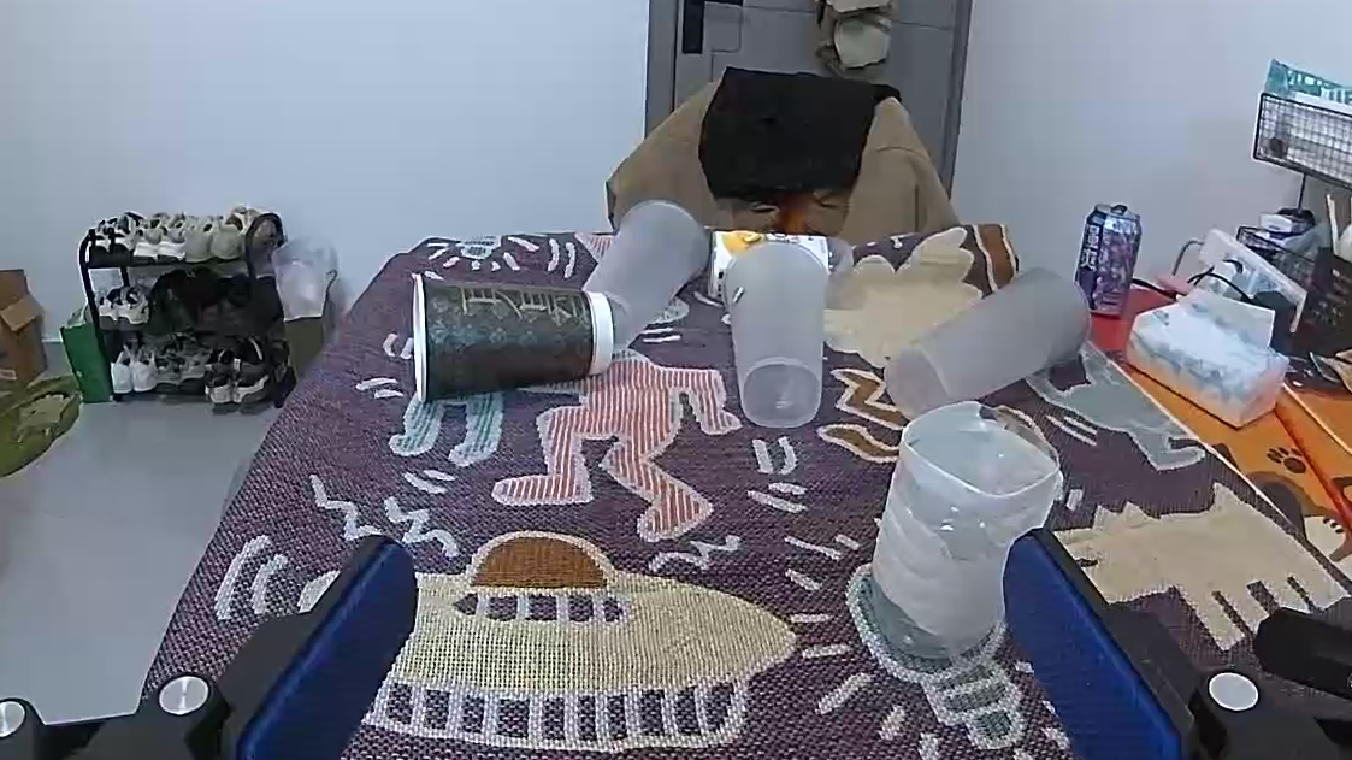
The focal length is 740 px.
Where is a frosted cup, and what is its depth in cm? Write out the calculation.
Position in the image: (777, 281)
Edges: (732, 334), (822, 334)
Apparent size = 822 - 732 = 90 px
Physical size ≈ 6.5 cm
Depth = focal length * physical size / apparent size = 740 * 6.5 / 90 = 53.4 cm
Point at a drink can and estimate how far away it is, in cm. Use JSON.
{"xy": [1111, 236], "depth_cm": 69.6}
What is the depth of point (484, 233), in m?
1.97
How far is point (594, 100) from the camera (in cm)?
187.4
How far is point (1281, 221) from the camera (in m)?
0.78
